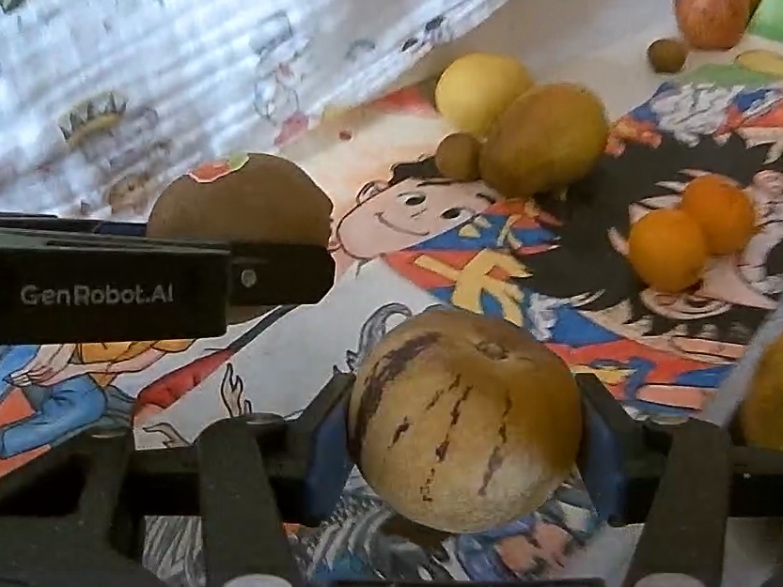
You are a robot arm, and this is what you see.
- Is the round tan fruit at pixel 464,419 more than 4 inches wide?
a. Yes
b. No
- b
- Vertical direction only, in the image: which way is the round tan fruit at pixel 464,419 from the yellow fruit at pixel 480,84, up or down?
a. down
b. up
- a
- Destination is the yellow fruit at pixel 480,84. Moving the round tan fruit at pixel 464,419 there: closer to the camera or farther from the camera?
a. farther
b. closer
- a
